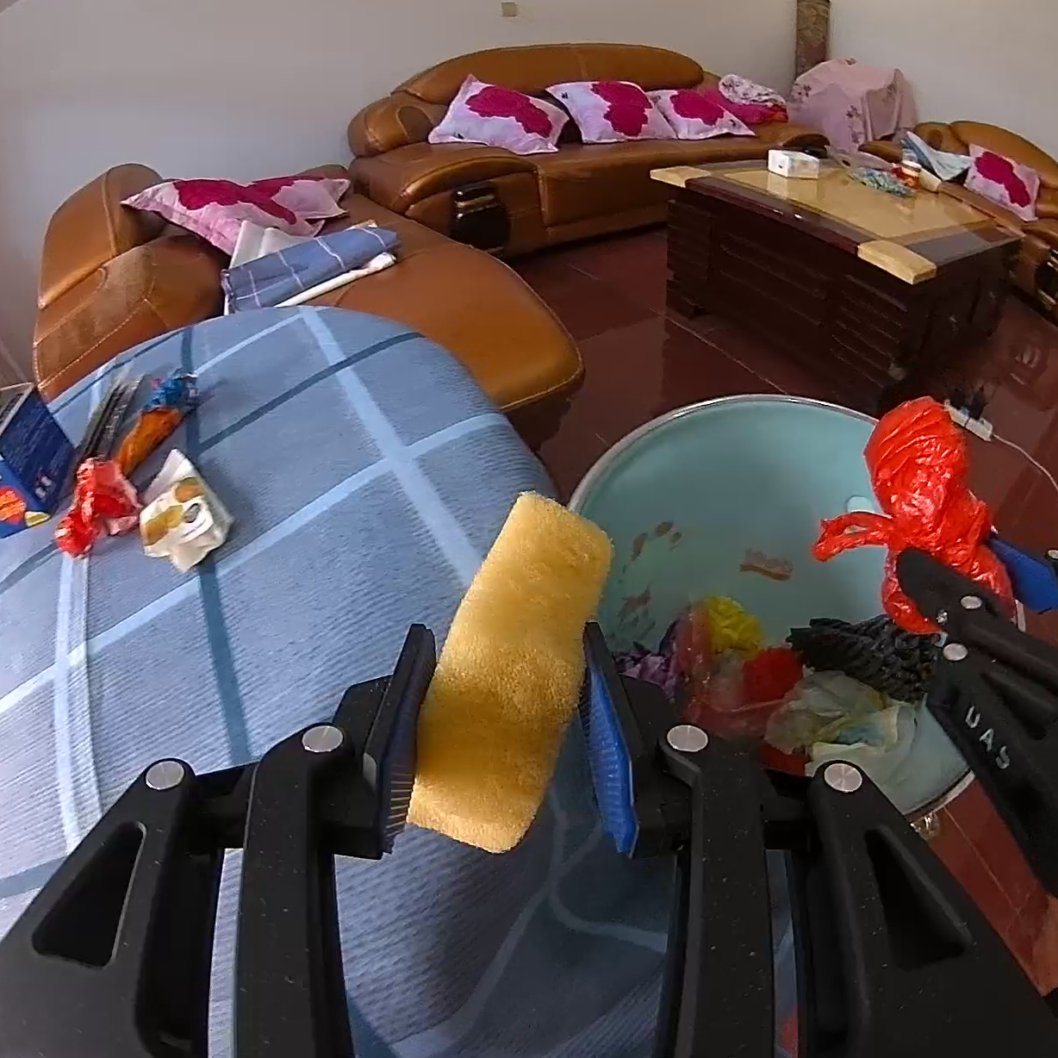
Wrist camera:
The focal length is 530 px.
In terms of distance to the camera, which is greater: the yellow sponge or the pale green trash bin? Use a full sentence.
Answer:
Of the yellow sponge and the pale green trash bin, the more distant from the viewpoint is the pale green trash bin.
Order the small red bag and the dark coffee table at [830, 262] by distance to the camera: which is closest? Use a full sentence.
Answer:
For the small red bag versus the dark coffee table, closer to the camera is the small red bag.
distance camera the blue checked cloth
Use a full sentence.
Answer:
The z-distance from the camera to the blue checked cloth is 25.3 cm.
